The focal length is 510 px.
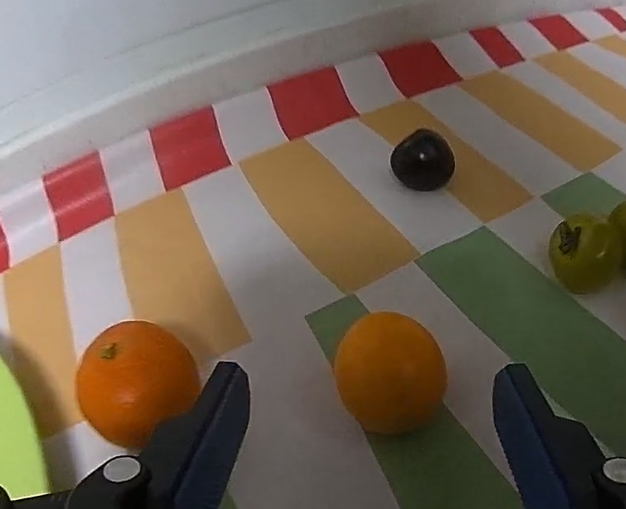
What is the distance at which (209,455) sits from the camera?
0.09m

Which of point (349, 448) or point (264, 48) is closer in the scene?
point (349, 448)

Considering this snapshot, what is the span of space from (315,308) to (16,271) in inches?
6.27

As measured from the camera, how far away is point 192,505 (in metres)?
0.08

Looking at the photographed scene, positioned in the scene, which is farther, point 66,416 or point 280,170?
point 280,170

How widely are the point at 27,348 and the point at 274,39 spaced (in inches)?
8.06

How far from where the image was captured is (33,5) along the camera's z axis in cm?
20.3

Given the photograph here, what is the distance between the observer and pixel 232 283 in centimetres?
20.0

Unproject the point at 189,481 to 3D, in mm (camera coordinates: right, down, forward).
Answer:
(-22, 39, 79)

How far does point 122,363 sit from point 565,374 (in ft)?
0.46

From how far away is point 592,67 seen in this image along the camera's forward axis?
0.966 ft

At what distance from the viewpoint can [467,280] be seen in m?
0.18

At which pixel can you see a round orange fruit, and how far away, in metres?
(391, 372), 0.133 metres

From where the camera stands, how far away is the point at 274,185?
241 mm

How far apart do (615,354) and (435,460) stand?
2.88 inches

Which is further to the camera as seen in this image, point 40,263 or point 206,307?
point 40,263

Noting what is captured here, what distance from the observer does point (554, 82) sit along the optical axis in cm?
28.1

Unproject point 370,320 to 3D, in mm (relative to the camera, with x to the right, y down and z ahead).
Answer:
(16, 19, 146)
